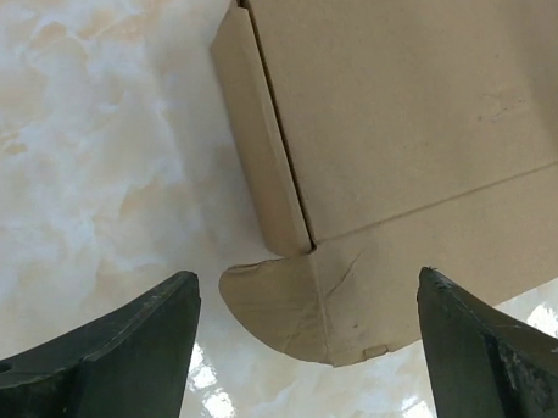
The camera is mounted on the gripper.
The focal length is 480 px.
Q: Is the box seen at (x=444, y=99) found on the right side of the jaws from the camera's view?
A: yes
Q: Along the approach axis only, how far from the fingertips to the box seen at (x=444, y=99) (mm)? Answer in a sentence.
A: The remaining forward travel before the fingers are even with the box seen at (x=444, y=99) is 73 millimetres.
